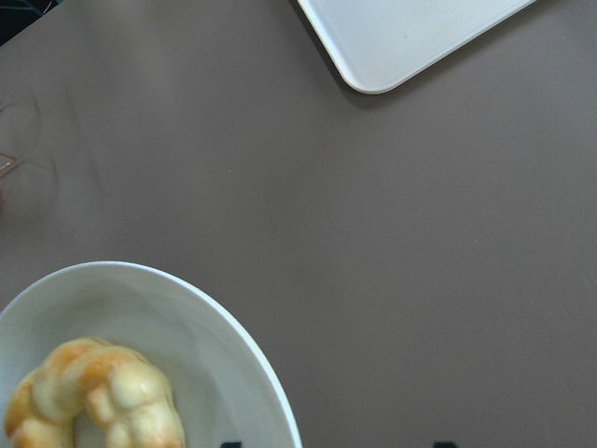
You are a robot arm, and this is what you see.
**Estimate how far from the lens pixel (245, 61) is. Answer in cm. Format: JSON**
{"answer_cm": 43.8}

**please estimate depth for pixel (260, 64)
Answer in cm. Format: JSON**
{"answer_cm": 43.2}

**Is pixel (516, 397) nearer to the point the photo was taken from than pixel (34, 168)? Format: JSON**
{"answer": true}

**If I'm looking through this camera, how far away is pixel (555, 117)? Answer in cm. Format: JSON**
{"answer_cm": 34.0}

